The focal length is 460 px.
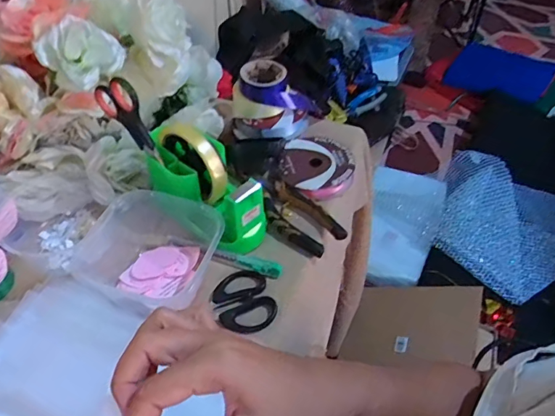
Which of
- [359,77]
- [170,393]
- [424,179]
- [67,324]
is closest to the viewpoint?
[170,393]

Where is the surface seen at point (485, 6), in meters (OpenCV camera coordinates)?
(1.019, -0.989, 2.235)

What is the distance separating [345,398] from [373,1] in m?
1.944

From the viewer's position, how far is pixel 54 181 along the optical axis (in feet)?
1.634

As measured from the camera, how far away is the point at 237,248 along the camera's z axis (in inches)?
18.66

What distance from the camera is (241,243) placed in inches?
18.71

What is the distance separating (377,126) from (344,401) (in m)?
0.845

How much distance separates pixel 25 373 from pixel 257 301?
20.9 centimetres

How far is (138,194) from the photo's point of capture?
0.457m

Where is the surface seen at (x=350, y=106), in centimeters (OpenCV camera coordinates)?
(16.4, -23.0, 103.2)

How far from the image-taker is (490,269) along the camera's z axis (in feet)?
3.477

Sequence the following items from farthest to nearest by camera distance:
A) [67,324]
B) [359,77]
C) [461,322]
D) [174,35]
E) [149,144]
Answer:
[359,77]
[461,322]
[174,35]
[149,144]
[67,324]

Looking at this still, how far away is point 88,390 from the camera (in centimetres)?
38.7

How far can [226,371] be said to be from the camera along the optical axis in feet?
0.791

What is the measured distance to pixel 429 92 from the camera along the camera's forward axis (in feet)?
5.343

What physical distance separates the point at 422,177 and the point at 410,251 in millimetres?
226

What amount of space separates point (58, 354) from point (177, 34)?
37.3 cm

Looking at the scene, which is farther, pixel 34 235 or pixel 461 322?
pixel 461 322

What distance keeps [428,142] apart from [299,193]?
1127 millimetres

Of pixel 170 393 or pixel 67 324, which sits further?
pixel 67 324

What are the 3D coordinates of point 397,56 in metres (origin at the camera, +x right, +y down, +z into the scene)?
(0.320, -0.406, 1.220)

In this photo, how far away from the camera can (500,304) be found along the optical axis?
1023 millimetres

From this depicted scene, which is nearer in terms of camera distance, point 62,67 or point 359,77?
point 62,67
